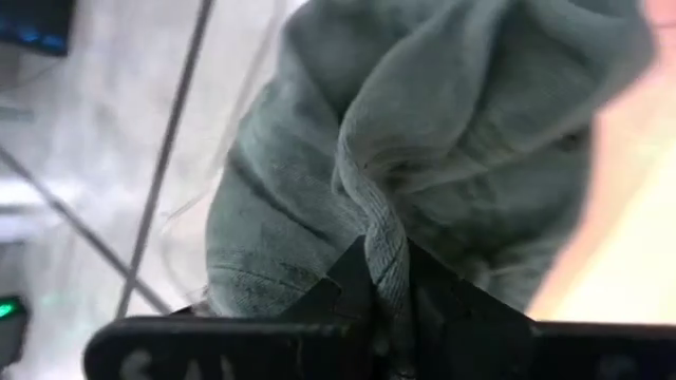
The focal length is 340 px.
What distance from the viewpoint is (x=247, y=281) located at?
0.419 ft

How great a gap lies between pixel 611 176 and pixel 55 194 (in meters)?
2.737

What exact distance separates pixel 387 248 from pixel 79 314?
8.495 ft

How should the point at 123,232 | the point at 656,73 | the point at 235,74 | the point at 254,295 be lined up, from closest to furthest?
1. the point at 254,295
2. the point at 656,73
3. the point at 235,74
4. the point at 123,232

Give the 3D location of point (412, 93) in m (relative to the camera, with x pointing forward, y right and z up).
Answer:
(0.119, 0.025, 0.035)

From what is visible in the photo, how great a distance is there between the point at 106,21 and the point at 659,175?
7.806 feet

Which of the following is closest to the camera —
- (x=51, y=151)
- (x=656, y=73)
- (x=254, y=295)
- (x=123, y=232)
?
(x=254, y=295)

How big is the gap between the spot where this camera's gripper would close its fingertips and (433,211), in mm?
39

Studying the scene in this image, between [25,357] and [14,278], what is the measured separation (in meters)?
0.547

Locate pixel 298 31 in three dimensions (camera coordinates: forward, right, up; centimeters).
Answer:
(13.8, -1.7, 6.6)

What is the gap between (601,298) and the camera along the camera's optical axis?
213mm

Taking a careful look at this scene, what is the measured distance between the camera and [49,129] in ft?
6.981

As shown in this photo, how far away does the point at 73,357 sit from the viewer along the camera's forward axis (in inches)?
80.71

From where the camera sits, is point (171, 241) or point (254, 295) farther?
point (171, 241)

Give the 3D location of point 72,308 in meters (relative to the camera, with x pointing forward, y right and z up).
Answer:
(2.052, -1.631, -0.701)

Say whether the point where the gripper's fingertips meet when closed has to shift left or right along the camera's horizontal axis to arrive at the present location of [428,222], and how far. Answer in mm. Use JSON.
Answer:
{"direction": "right", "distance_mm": 24}

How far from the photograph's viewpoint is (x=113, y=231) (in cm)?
185.0

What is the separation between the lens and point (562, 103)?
13.2 centimetres

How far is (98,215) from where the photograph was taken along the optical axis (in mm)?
1909

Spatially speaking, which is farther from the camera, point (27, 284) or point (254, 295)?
point (27, 284)

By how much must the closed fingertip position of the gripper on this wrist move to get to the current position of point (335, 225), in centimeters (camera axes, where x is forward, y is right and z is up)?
(1.5, -1.2, 0.7)

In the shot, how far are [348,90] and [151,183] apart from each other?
1.823m

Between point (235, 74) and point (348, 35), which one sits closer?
point (348, 35)

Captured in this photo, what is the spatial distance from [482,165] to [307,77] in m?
0.077

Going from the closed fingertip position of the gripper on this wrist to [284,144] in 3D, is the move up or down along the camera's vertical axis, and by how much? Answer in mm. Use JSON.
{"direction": "up", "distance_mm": 39}

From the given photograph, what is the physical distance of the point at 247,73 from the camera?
4.608ft

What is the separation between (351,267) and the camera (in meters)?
0.080
